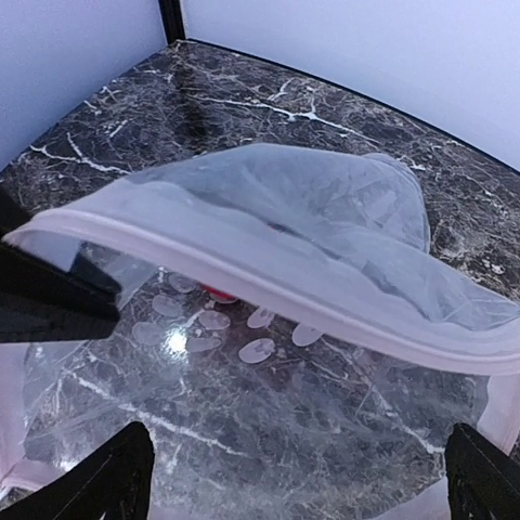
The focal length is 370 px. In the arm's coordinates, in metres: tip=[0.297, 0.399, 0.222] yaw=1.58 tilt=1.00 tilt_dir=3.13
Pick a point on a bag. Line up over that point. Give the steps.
Bag: pixel (310, 398)
Going straight down, the gripper lands at: (291, 460)
Error right in the picture ≈ 0.015 m
Error up in the picture ≈ 0.053 m
Picture right, in the arm's axes = (cos(yaw), sin(yaw)) = (cos(1.58), sin(1.58)) = (-0.009, 1.000)
Picture up, in the arm's axes = (-sin(yaw), cos(yaw)) = (-1.000, -0.009)
Move = error right × picture right + error up × picture up = 0.015 × (-0.009, 1.000) + 0.053 × (-1.000, -0.009) = (-0.053, 0.015) m
Target = tip + move = (0.297, 0.399) + (-0.053, 0.015) = (0.244, 0.414) m
Length of the move = √((-0.053)² + 0.015²) = 0.055 m
Lined up to begin with (within 0.02 m)? 0.055 ≥ 0.02, so no
